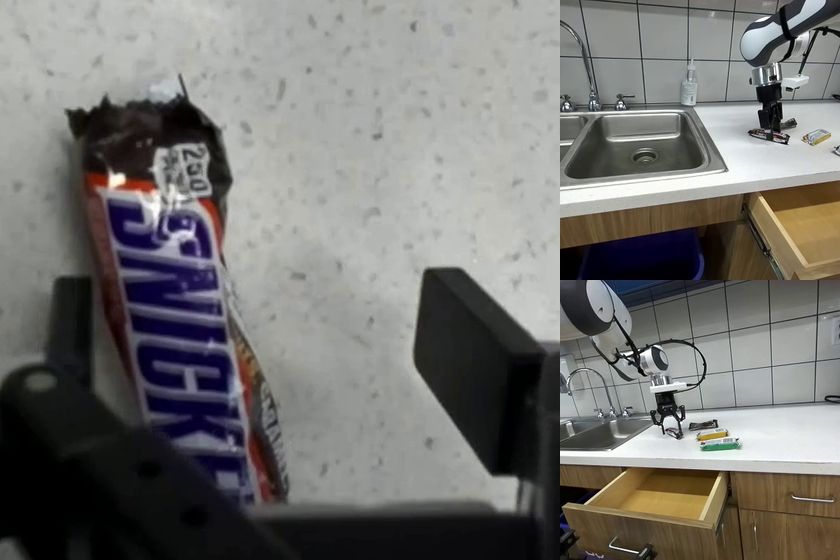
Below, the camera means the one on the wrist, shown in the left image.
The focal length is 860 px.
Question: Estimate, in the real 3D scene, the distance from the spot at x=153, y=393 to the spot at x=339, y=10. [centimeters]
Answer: 9.2 cm

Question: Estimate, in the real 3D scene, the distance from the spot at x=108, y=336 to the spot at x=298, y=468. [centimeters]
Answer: 5.2 cm

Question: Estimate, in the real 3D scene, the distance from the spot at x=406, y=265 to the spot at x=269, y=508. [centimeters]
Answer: 10.1 cm

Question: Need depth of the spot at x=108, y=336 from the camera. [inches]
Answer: 6.8 in

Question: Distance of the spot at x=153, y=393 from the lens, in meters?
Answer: 0.162 m

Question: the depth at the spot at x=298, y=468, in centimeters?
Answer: 19.3 cm

